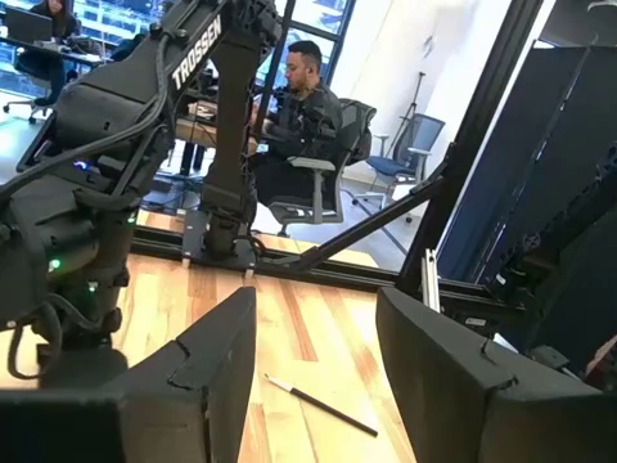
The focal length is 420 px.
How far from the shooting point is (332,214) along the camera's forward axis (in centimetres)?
232.3

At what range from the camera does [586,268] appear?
7.327 feet

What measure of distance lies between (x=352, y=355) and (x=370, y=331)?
8.4 cm

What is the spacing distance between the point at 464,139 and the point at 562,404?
0.716 m

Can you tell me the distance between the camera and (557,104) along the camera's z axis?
99.09 inches

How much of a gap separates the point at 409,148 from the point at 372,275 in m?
3.397

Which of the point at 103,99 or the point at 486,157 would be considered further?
the point at 486,157

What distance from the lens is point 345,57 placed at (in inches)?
160.41

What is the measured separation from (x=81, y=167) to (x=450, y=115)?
4171 millimetres

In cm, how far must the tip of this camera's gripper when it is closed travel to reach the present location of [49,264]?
20.0

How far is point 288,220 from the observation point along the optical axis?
7.590 ft

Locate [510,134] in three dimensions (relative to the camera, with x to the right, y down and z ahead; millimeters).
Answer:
(1327, -639, 2823)

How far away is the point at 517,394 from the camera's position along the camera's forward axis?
58 millimetres

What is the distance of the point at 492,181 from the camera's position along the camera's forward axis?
2.876 meters

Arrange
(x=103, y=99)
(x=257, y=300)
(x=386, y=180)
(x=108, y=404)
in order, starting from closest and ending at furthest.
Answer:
(x=108, y=404), (x=103, y=99), (x=257, y=300), (x=386, y=180)

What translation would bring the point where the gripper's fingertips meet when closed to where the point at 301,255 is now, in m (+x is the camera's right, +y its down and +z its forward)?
(-0.017, 0.022, 0.627)

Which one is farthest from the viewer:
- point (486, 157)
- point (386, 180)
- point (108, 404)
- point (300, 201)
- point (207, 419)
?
point (386, 180)

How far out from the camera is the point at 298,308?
0.654 meters

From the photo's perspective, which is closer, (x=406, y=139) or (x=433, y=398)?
(x=433, y=398)

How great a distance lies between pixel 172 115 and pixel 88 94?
6.2cm

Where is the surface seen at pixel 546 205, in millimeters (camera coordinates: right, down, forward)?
(1340, -149, 2427)

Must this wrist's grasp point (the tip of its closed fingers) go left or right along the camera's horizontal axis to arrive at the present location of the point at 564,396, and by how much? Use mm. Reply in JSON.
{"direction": "right", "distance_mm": 26}

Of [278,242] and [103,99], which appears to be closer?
[103,99]

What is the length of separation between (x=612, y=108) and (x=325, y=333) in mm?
2309

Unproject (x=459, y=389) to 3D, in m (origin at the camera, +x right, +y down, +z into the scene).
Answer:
(0.024, 0.025, 0.069)

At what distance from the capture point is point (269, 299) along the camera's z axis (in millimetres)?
652

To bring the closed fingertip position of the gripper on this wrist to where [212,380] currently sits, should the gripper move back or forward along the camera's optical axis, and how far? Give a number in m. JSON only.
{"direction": "back", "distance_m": 0.048}
